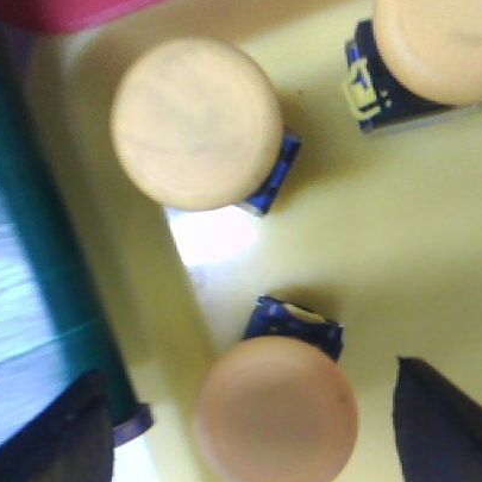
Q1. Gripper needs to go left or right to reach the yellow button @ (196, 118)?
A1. left

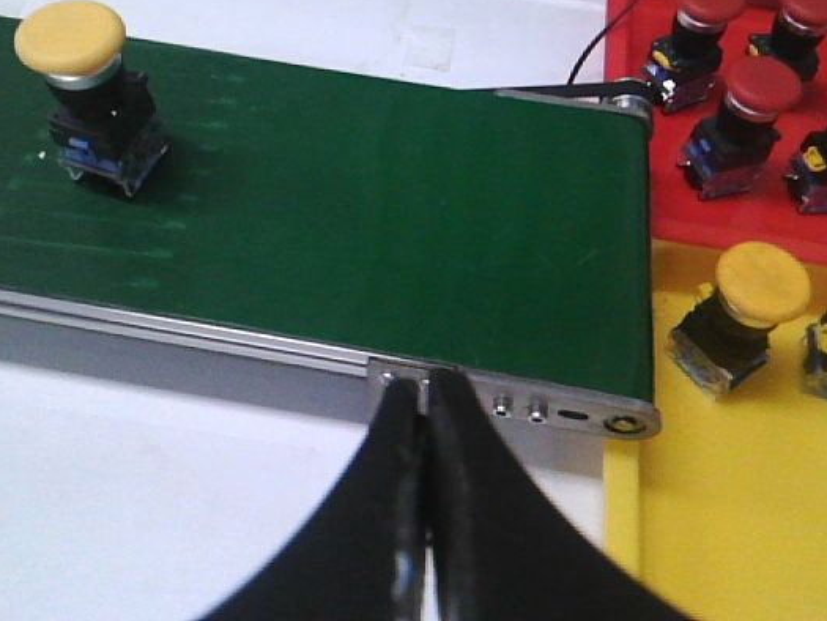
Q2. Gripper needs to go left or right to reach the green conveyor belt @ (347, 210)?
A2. left

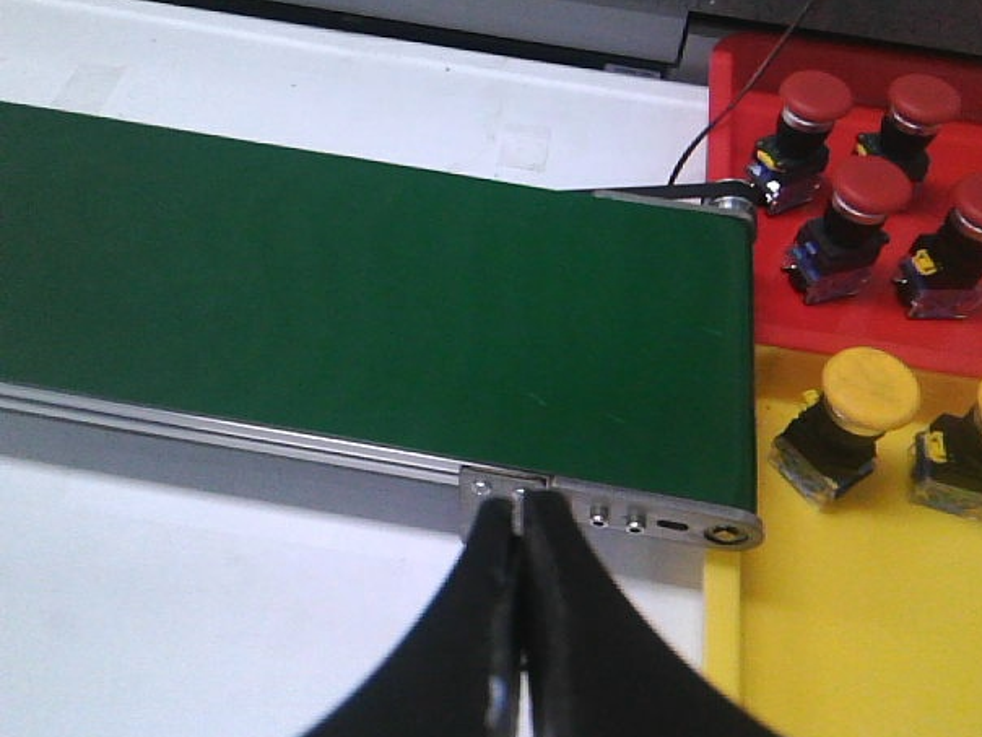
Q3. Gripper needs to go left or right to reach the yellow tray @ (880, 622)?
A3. right

